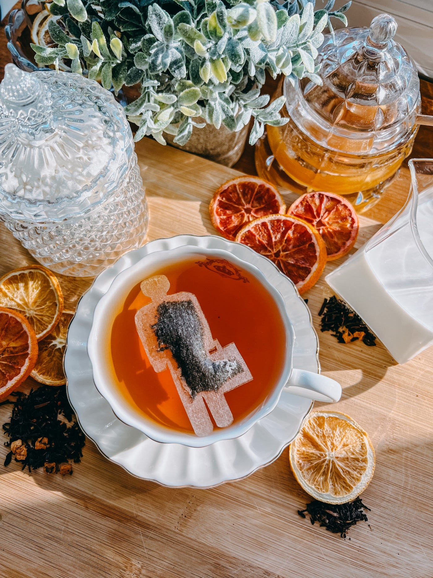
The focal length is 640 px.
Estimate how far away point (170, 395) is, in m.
0.341
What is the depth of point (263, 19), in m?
0.282
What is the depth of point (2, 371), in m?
0.376
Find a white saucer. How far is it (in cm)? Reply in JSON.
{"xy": [178, 455], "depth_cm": 34.6}
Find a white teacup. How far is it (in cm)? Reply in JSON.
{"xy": [151, 426], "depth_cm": 31.5}
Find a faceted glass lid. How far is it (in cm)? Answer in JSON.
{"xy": [365, 78], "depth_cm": 37.1}
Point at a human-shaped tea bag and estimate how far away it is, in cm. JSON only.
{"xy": [189, 354], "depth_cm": 34.3}
